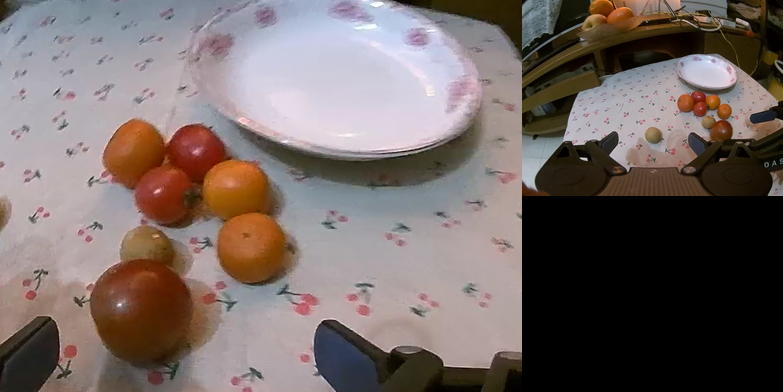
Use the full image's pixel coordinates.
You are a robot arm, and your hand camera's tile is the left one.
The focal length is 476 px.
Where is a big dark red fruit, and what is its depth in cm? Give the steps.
Position in the image: (142, 311)
Opposite edges: (129, 262), (156, 362)
Apparent size = √((156 - 129)² + (362 - 262)²) = 104 px
Physical size ≈ 4.1 cm
Distance = focal length · physical size / apparent size = 476 · 4.1 / 104 = 18.8 cm
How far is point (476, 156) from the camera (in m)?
0.25
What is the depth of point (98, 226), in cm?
24.7
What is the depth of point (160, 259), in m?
0.21
